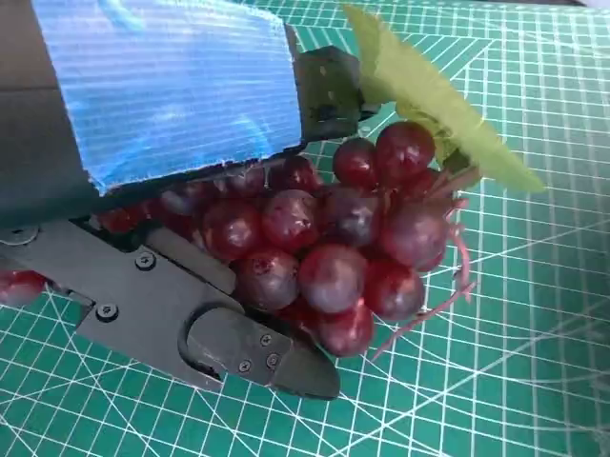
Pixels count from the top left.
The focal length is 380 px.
point x=562, y=165 distance from lens (mm): 195
point x=529, y=123/point x=477, y=271 closer to camera: point x=477, y=271
point x=531, y=282 depth (from camera) (mm): 162
point x=470, y=312 / point x=562, y=165 distance (mm): 103
point x=531, y=282 to point x=529, y=123 straight line (mm): 103
point x=470, y=312 distance from lens (mm): 157
depth to point x=27, y=389 (mm): 156
